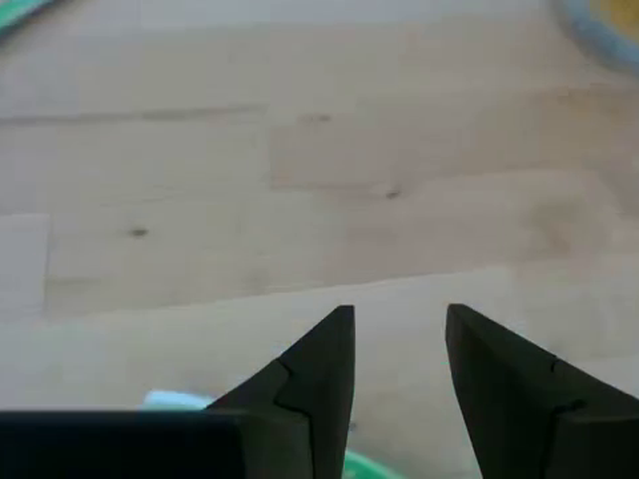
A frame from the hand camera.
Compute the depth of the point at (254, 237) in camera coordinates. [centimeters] 19.5 centimeters
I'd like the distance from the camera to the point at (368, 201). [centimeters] 20.4 centimeters
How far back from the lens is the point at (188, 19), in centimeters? 23.8 centimeters
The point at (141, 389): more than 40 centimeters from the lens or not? no
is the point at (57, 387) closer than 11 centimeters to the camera no
